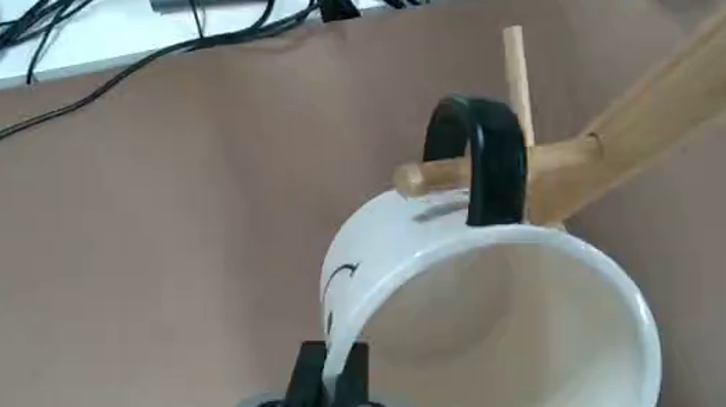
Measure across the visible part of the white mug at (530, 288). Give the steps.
True size ≈ 10.1 cm
Opposite edges: (348, 221), (657, 335)
Size in the image = √((657 - 348)² + (335 - 221)²) = 329 px
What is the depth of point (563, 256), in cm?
15.8
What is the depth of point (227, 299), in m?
0.380
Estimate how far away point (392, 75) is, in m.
0.442
